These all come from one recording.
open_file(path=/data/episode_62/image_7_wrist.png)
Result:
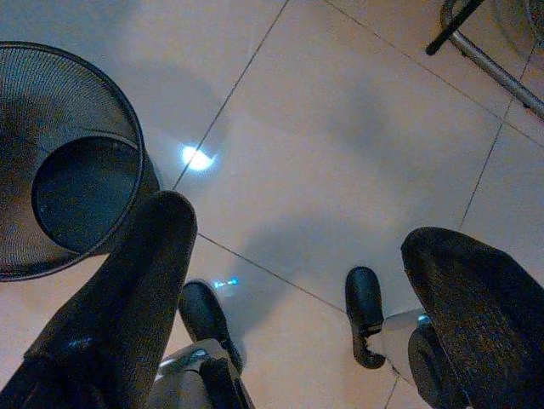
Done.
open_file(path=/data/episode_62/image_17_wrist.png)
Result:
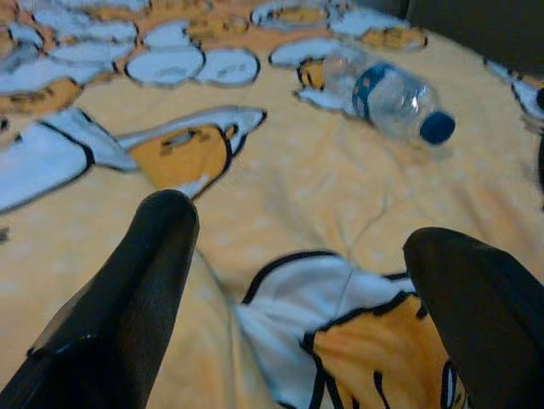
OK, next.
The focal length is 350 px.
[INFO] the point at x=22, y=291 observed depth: 18.9 centimetres
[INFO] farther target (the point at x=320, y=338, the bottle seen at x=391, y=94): The bottle seen at x=391, y=94
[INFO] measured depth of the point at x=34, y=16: 65.9 centimetres
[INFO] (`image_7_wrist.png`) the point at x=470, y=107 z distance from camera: 74.5 centimetres
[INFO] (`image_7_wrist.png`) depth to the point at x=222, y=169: 65.3 centimetres
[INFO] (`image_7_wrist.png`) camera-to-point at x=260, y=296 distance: 64.3 centimetres
